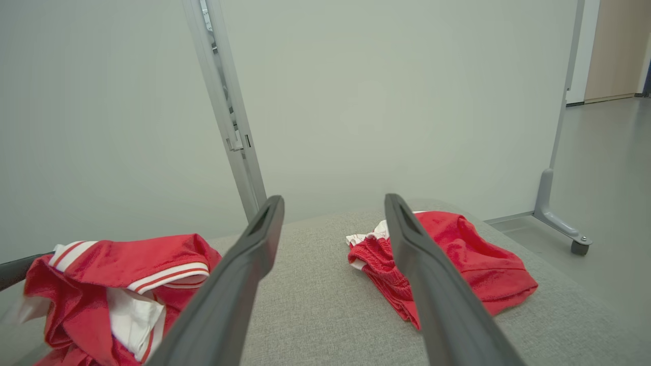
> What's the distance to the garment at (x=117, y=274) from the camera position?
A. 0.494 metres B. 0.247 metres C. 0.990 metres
B. 0.247 metres
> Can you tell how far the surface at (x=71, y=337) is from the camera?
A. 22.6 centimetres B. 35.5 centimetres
A. 22.6 centimetres
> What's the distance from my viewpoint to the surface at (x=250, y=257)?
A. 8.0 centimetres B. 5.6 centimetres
A. 8.0 centimetres
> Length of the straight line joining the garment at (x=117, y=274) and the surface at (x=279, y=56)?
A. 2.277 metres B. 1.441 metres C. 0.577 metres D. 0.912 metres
C. 0.577 metres
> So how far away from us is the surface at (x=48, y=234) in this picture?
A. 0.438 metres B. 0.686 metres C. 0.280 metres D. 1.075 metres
B. 0.686 metres
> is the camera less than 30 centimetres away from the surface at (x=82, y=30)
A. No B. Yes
A. No
